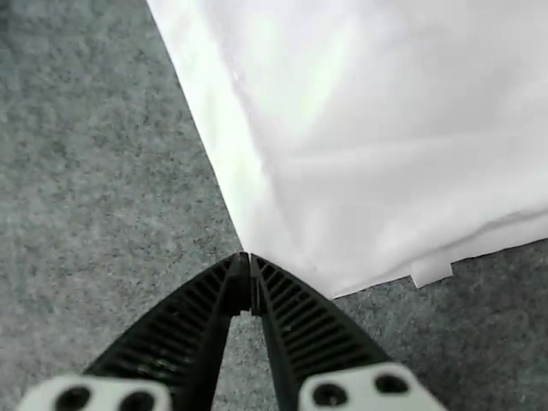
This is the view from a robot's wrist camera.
Prompt: Which is at less depth: pixel (354, 145) or pixel (318, 371)?
Response: pixel (318, 371)

Prompt: Looking at this photo, what's the depth of pixel (61, 99) in mm? Digits only.
Response: 141

Prompt: What's the camera depth reading for pixel (440, 174) in mm? Digits only.
Response: 143

Prompt: Please report the distance between the lens and pixel (188, 175). [mm] Digits only.
Response: 146

Prompt: is pixel (189, 340) further away than 180 mm from cam
Response: No

Prompt: Not the pixel distance, the real one: how far is pixel (318, 371) from pixel (189, 340) in mm? Digits only.
Response: 29

Prompt: What's the distance to pixel (401, 227) from the camera position in mm? Digits only.
Response: 148

Prompt: Work out how far pixel (401, 227) is from pixel (188, 175). [mm] Digits only.
Response: 82

